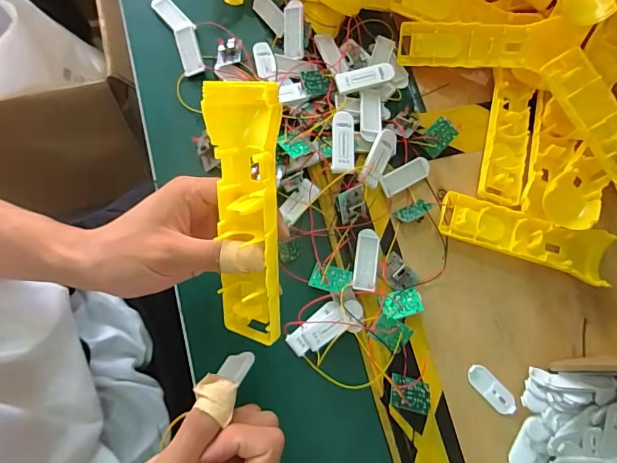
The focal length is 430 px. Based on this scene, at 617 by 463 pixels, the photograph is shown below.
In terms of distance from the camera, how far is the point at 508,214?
15.97 inches

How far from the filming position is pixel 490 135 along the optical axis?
0.416 m

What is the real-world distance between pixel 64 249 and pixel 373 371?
0.851 feet

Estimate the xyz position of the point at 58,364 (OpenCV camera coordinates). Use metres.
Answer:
(-0.216, 0.115, 0.379)

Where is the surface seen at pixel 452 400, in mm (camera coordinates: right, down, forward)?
(126, 148, 375)

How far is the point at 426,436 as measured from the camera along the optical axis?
367mm

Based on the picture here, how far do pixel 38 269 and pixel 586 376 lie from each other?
43.4cm

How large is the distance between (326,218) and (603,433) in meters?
0.298

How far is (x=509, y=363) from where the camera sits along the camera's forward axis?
0.383m

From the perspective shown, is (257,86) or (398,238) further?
(398,238)

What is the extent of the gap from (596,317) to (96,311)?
1.740 feet

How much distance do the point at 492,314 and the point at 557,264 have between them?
7.8cm

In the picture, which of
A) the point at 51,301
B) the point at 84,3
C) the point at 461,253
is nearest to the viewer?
the point at 51,301

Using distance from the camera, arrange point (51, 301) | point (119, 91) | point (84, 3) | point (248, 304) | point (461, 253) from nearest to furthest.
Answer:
point (248, 304) → point (51, 301) → point (461, 253) → point (119, 91) → point (84, 3)

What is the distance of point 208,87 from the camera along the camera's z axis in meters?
0.252

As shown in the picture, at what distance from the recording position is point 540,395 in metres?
0.365

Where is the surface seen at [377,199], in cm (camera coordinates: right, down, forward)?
(6.7, -3.1, 41.3)

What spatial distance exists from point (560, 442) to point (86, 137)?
30.50 inches

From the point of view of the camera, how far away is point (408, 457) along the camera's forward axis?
0.363m

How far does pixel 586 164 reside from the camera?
0.407m

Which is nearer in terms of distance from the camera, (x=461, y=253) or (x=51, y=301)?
(x=51, y=301)

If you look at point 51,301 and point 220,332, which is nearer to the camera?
point 51,301

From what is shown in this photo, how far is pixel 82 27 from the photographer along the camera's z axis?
1.196 m
